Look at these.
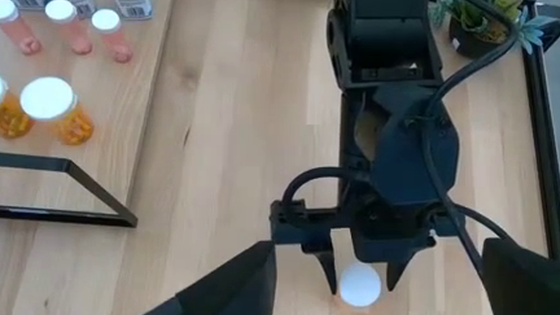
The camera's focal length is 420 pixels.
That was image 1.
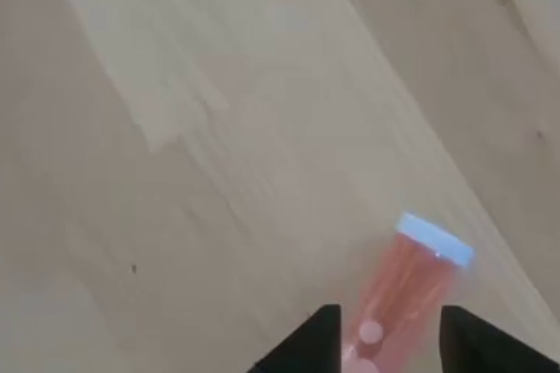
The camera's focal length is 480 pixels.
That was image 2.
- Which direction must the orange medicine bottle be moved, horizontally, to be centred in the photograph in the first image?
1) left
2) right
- 2) right
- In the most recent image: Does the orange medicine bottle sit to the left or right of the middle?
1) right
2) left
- 1) right
